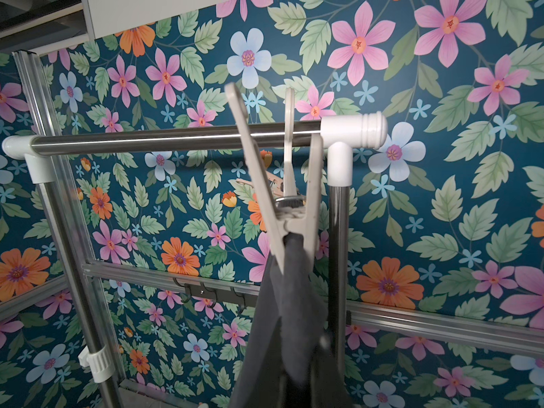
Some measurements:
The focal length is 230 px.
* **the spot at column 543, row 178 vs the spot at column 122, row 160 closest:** The spot at column 543, row 178.
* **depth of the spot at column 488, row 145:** 309 mm.
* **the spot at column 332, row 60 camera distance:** 358 mm.
